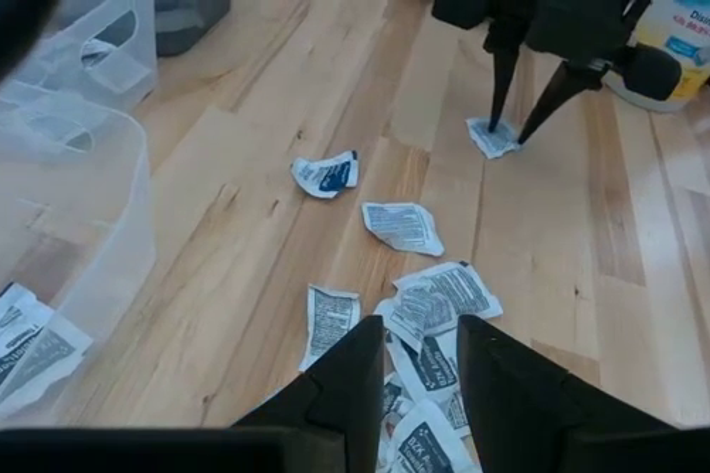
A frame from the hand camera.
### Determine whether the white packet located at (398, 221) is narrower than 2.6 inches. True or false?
True

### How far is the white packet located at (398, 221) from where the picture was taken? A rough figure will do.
Somewhere near 31 centimeters.

